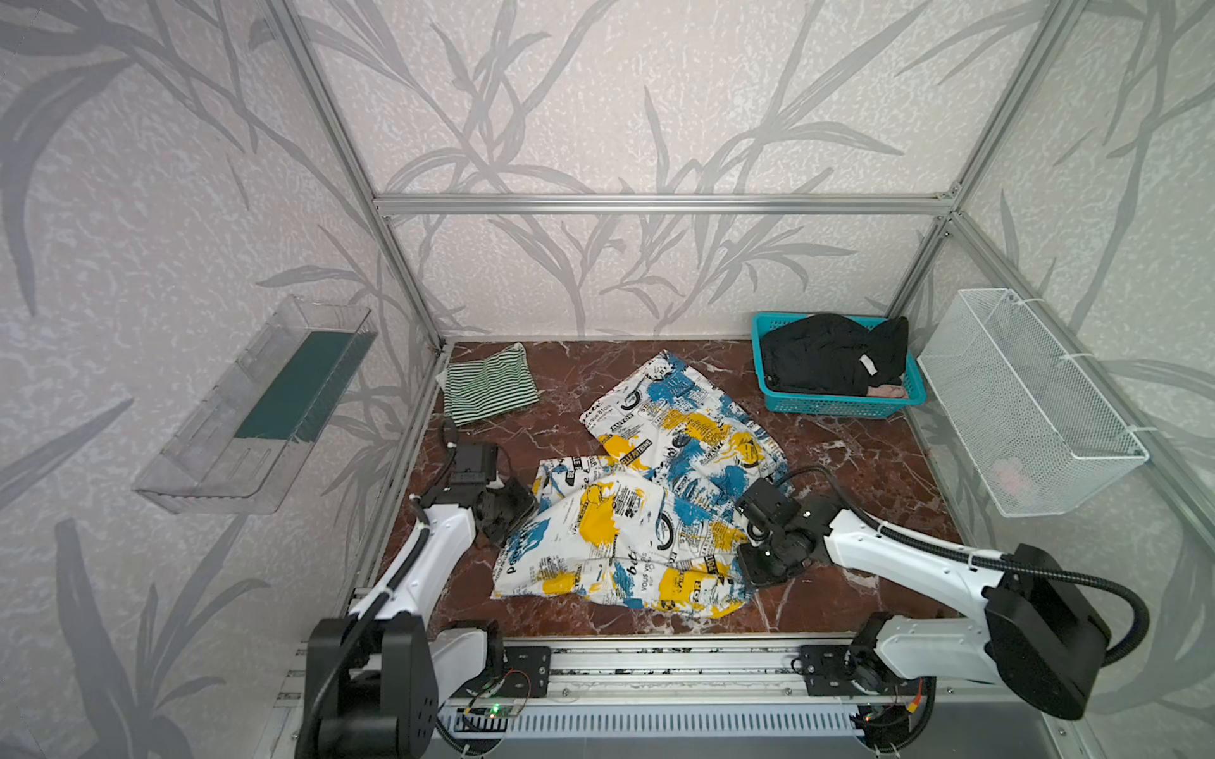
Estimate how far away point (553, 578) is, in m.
0.82
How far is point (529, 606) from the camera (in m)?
0.82
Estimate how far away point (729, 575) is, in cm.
83.9
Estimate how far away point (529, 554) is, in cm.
83.8
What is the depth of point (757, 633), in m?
0.80
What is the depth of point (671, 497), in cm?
94.3
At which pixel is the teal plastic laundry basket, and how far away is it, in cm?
(877, 403), 102.7 cm
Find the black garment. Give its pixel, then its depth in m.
(808, 353), 1.079 m
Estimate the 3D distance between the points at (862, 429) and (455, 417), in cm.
92.6
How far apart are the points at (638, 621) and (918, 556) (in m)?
0.48
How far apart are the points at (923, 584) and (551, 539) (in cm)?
60.2
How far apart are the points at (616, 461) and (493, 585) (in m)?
0.32
